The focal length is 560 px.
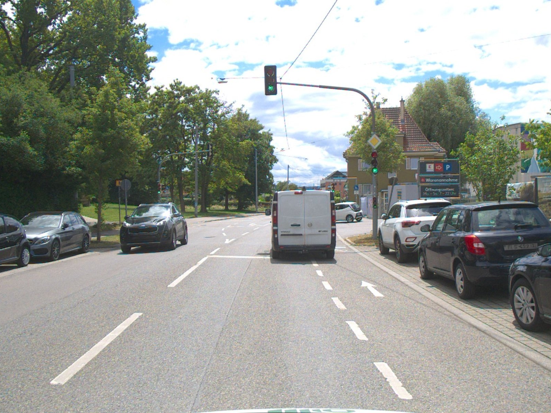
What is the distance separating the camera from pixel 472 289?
8843 mm

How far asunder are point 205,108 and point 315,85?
52.5 meters

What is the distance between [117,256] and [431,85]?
6467 cm

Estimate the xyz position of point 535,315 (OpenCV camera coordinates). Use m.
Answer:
(3.13, 1.25, 6.65)

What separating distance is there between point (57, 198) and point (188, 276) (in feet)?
58.8

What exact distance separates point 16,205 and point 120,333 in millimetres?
19105

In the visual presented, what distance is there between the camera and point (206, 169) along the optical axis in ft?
243

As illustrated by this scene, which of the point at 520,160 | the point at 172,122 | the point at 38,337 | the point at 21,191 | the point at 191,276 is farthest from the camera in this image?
the point at 172,122

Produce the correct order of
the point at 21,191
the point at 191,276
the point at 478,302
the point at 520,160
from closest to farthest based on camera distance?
the point at 478,302
the point at 191,276
the point at 520,160
the point at 21,191

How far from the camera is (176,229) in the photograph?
1981 cm

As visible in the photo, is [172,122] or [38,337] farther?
[172,122]

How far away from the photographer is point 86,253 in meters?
20.0

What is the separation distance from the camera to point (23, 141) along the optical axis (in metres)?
21.4

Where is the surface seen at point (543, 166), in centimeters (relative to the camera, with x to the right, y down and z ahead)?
(691, -99, 1424)

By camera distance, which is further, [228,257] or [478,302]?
[228,257]

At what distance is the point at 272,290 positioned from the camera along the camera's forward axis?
33.7 ft

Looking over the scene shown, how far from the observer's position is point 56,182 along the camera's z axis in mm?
25293

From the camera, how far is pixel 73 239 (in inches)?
739

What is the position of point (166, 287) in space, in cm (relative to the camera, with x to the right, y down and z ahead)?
(-201, 142, 1027)

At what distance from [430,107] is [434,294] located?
67536 mm

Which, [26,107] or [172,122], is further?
[172,122]

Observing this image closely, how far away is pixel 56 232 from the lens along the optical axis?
17537 millimetres

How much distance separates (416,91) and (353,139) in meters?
56.2
